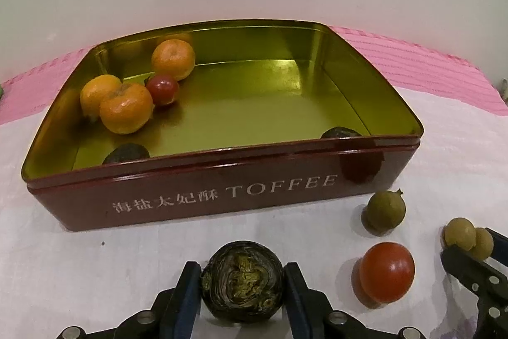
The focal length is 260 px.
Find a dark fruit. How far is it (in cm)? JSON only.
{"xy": [242, 278], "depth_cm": 10.2}
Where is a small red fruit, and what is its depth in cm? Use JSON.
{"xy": [164, 88], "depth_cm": 18.3}
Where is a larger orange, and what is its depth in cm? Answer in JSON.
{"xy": [127, 109], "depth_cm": 16.1}
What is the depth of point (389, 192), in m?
0.130
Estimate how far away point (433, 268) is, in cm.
12.5
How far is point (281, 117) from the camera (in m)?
0.194
